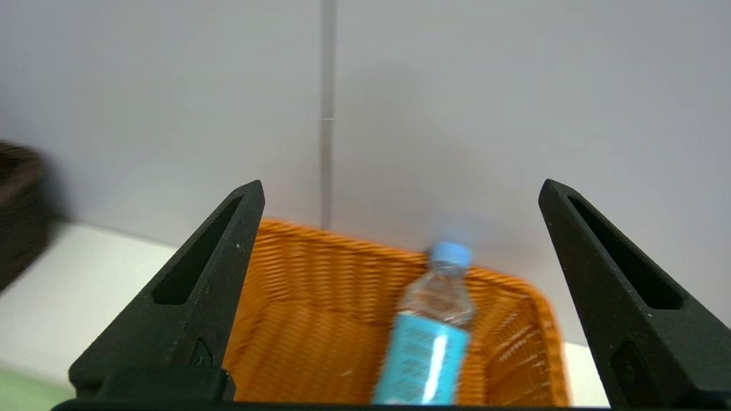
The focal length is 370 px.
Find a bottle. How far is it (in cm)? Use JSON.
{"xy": [430, 337], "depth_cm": 27.1}
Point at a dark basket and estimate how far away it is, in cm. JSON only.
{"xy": [24, 210], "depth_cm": 34.6}
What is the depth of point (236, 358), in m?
0.337
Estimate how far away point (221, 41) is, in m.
0.250
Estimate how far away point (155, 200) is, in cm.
38.5
